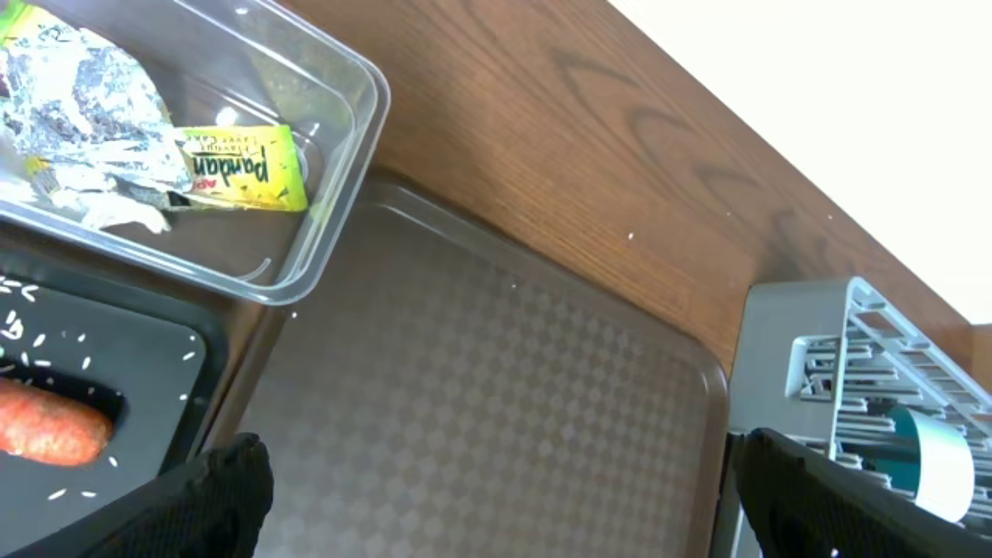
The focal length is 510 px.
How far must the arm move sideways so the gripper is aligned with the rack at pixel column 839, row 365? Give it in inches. Approximately 11.5 in right.
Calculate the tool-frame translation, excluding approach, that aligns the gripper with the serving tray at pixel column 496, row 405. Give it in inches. You'd move 0.1 in left and 6.8 in down.
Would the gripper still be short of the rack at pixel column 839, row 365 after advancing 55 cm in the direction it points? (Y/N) N
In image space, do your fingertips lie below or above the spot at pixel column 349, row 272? In the photo, the fingertips are below the spot at pixel column 349, row 272.
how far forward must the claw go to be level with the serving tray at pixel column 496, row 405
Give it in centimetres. Something like 22.0 cm.
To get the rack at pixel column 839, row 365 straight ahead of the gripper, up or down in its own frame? The gripper should go down.
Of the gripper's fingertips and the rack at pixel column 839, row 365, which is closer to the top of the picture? The rack at pixel column 839, row 365 is closer to the top edge than the gripper's fingertips.
